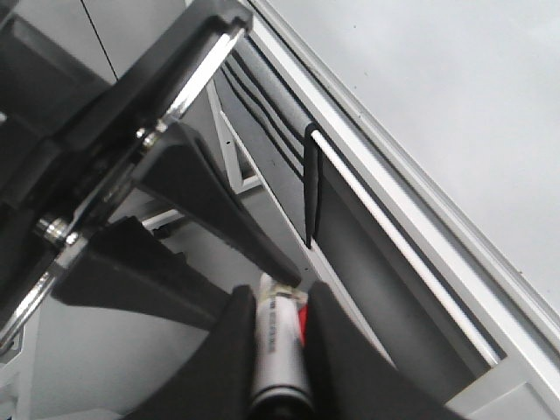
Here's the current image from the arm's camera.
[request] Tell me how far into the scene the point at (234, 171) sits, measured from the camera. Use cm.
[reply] 120.8 cm.
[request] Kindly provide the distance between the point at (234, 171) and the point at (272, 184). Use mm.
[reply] 442 mm.
